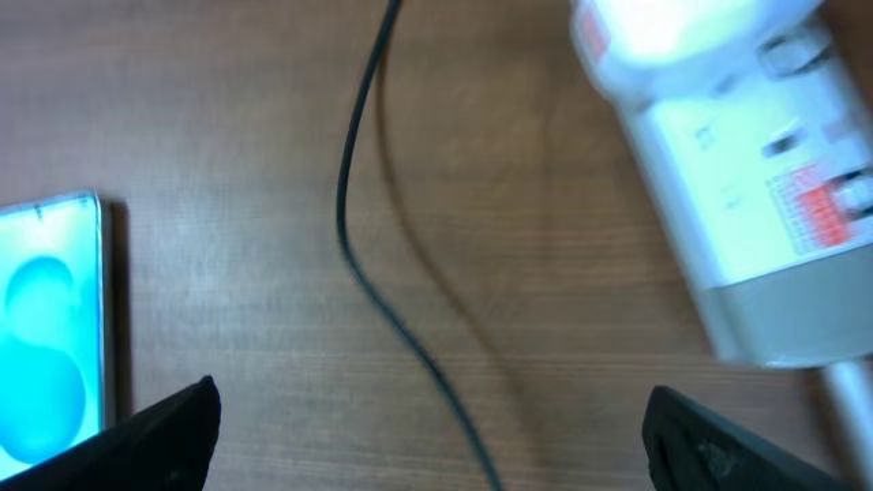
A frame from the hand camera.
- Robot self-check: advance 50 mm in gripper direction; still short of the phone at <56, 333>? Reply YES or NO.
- YES
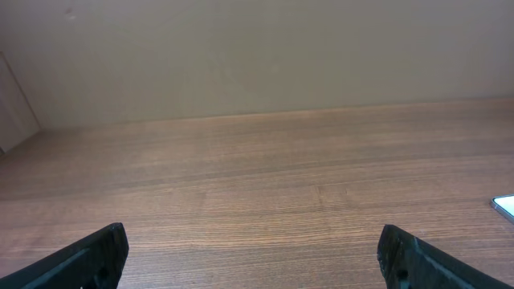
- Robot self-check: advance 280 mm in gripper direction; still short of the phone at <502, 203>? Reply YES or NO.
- NO
